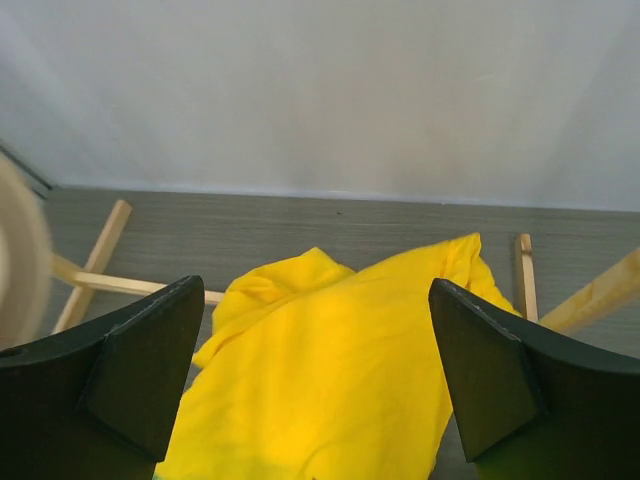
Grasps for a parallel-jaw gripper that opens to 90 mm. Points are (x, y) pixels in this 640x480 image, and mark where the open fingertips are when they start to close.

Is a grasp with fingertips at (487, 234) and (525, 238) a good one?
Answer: No

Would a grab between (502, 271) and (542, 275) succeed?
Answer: Yes

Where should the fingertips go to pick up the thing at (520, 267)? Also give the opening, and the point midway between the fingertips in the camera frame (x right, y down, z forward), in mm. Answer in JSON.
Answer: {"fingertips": [[507, 275], [537, 277]], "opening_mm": 36, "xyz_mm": [256, 47, 495]}

